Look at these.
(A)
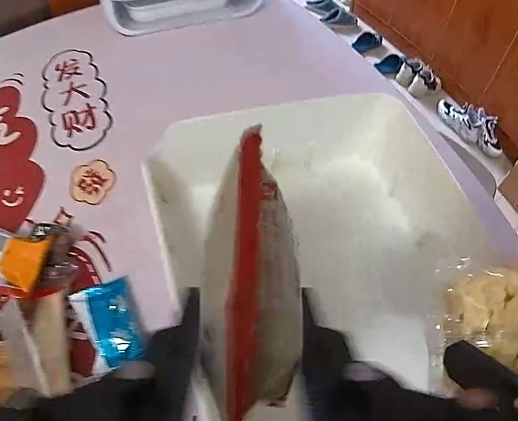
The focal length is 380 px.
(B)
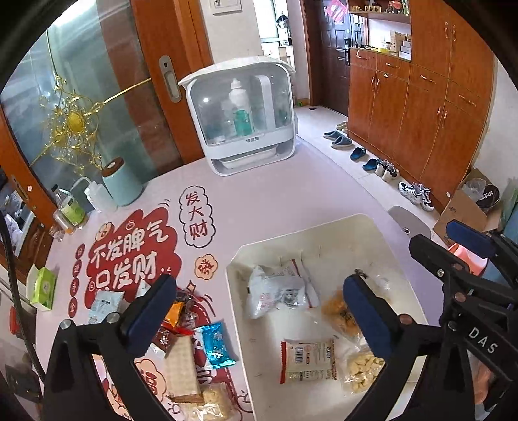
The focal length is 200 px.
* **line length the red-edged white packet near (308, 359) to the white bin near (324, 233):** 19.8 cm
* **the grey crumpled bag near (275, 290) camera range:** 27.0 cm
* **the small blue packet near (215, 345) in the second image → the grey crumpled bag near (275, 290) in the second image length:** 12.8 cm
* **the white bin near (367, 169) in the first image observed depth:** 39.3 cm
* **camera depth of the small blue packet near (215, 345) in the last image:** 25.5 cm
